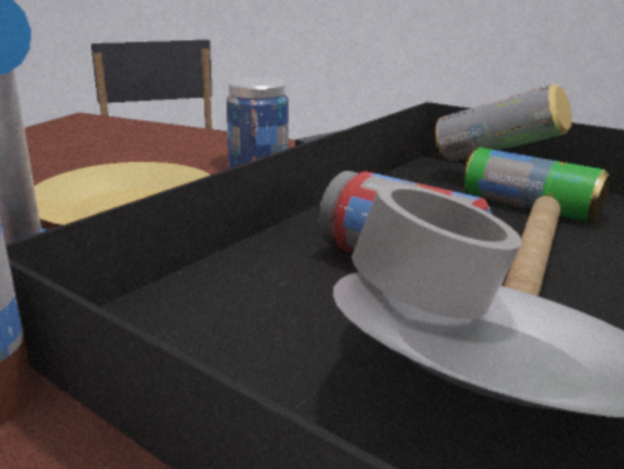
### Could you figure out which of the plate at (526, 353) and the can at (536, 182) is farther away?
The can, it's more distant.

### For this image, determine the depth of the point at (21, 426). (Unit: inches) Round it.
About 13 in from the camera.

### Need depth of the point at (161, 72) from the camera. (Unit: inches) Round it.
Close to 86 in.

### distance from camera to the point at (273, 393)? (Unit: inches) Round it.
About 14 in.

